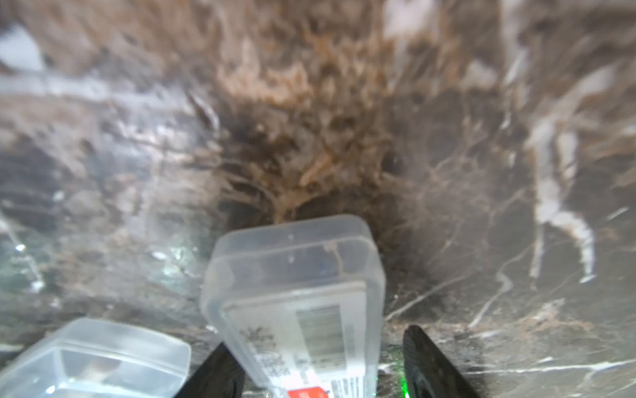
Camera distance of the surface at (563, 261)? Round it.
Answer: ~8cm
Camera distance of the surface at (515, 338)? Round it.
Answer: ~12cm
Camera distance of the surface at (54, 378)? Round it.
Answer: ~7cm
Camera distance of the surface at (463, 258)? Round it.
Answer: ~8cm
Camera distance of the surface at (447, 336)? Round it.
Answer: ~11cm
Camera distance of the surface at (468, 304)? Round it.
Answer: ~10cm
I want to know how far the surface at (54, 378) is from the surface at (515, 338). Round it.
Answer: ~18cm
